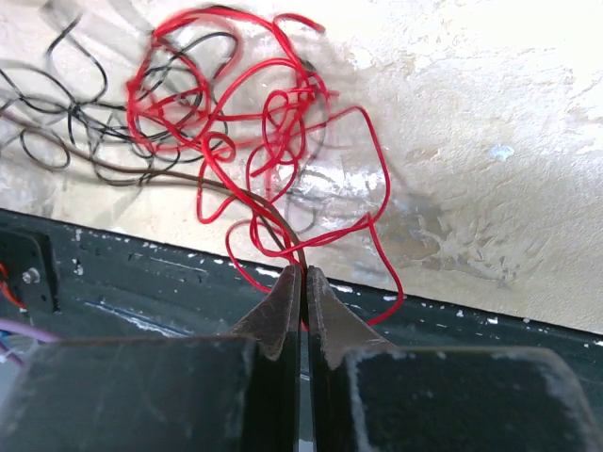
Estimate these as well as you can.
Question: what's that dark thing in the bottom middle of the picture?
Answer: it's a gripper with two dark fingers.

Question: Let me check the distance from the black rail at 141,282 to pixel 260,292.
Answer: About 3.9 in.

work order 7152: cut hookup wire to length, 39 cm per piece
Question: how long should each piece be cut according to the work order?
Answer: 39 cm

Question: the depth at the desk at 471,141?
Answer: About 5.9 in.

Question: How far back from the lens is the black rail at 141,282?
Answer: About 10.4 in.

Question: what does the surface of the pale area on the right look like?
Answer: it's rough and worn, with grey scuffs and patches.

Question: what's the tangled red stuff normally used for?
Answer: carrying electricity or signals

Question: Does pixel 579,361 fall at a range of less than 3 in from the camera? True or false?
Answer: False.

